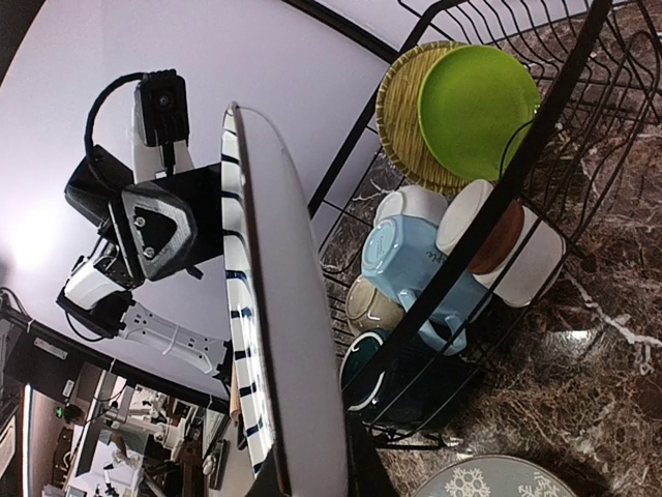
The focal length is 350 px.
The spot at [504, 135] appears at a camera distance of 0.338m.
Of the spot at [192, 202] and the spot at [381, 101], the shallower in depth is the spot at [192, 202].
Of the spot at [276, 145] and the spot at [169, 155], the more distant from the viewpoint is the spot at [169, 155].
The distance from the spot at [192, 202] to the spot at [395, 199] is 0.260m.
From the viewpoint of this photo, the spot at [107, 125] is 0.669m away.
